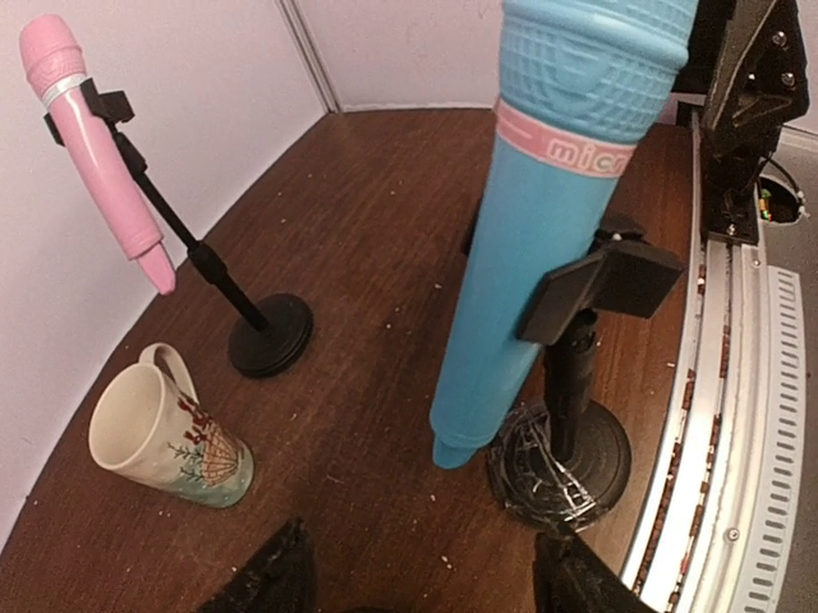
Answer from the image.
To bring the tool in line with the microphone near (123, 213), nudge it left.
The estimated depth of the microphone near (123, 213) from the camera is 24.0 cm.
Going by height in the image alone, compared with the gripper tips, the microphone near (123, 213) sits higher.
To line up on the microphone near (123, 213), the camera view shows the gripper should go up.
